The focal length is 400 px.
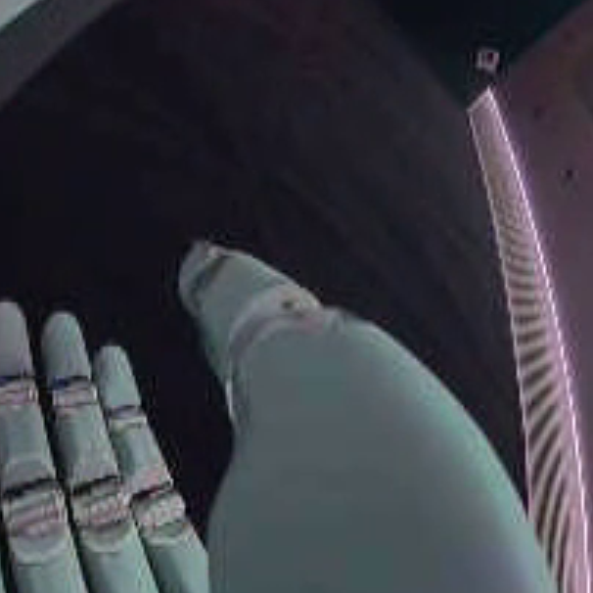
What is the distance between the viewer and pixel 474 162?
7.059 feet

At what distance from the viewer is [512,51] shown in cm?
239.5

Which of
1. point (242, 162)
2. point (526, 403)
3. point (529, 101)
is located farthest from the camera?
point (529, 101)

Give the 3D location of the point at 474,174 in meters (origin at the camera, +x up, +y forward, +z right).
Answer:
(0.556, 2.068, 0.964)

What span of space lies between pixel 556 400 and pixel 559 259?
0.56 metres

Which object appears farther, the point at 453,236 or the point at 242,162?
the point at 453,236

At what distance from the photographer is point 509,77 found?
7.867 ft

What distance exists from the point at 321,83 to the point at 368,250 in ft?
1.84

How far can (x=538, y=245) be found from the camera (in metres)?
1.75

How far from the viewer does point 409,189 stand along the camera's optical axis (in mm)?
1466

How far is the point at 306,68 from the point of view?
4.447 feet

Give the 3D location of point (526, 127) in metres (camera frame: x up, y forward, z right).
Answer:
(0.837, 2.113, 1.347)

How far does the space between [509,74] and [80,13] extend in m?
2.82

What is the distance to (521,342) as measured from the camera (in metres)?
1.57

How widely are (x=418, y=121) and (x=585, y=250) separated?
2.881 feet

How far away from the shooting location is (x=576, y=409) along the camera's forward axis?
1.30 m

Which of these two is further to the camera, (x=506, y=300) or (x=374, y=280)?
(x=506, y=300)

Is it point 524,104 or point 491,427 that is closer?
point 491,427

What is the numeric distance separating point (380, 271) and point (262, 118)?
47.4cm

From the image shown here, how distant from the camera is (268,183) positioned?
1.00 m

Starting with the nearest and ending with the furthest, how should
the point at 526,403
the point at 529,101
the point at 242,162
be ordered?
the point at 242,162 < the point at 526,403 < the point at 529,101

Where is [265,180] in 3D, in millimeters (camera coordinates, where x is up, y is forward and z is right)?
(235, 994, -74)

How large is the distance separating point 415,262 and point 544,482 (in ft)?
2.61
